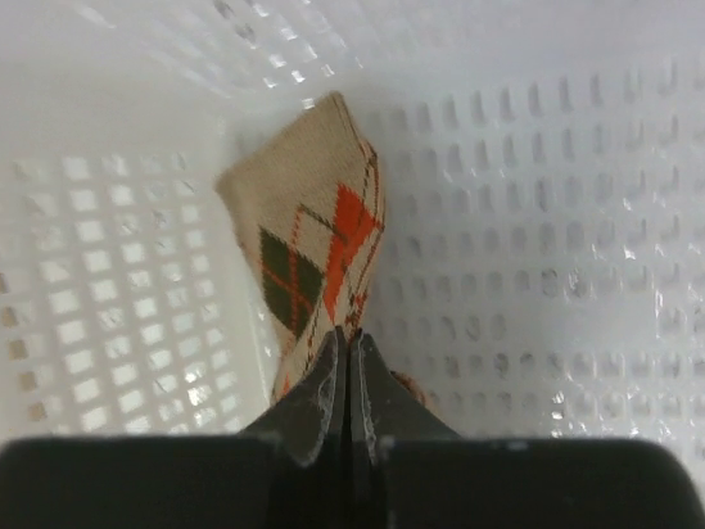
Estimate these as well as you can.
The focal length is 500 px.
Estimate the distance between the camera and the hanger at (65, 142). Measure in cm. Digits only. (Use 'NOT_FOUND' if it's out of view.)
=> NOT_FOUND
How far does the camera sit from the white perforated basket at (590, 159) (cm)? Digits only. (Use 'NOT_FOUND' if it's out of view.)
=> 17.0
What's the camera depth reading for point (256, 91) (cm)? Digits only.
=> 20.5
